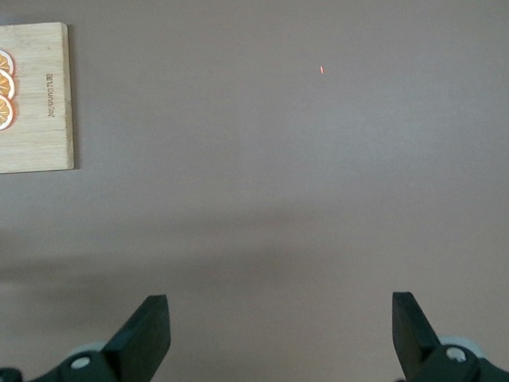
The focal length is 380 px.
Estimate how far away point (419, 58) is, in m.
0.595
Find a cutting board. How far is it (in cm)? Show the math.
Pixel: (34, 142)
Edge pixels: (25, 25), (32, 171)
Span in pixels = √((32 - 25)² + (171 - 25)²) = 146 px
Actual span ≈ 23.8 cm
Depth = focal length · actual span / span in pixels = 380 · 23.8 / 146 = 61.9 cm
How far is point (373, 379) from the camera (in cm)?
59.0
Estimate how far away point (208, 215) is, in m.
0.608
